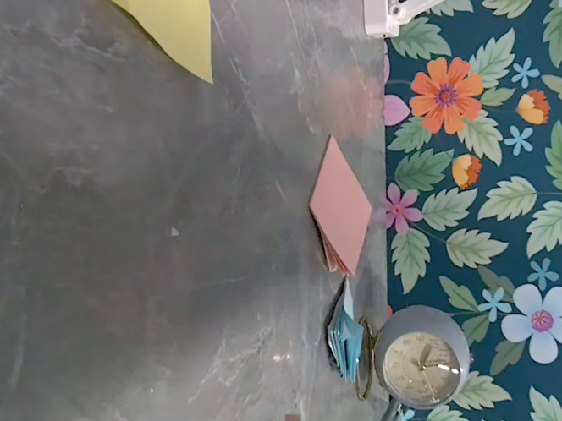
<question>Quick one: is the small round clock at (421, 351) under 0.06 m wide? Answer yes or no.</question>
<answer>No.</answer>
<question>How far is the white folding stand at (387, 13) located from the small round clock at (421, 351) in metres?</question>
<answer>Approx. 0.308 m.</answer>
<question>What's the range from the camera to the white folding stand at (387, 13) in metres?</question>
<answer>Approx. 0.562 m.</answer>
